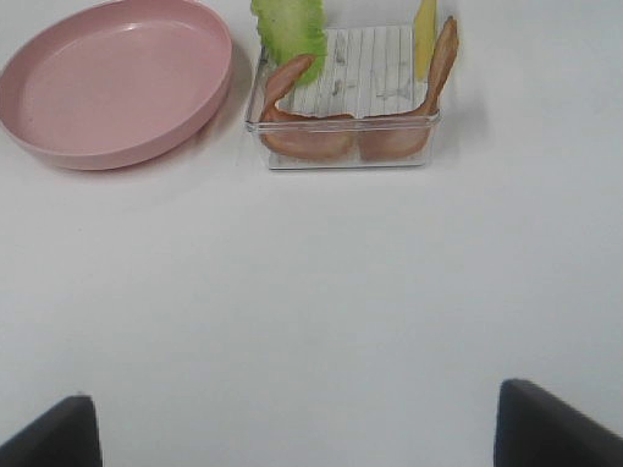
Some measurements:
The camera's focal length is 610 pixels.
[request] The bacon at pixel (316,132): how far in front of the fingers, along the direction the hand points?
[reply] 320mm forward.
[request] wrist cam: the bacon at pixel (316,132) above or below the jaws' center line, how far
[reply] Move 12mm up.
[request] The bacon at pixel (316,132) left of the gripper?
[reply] no
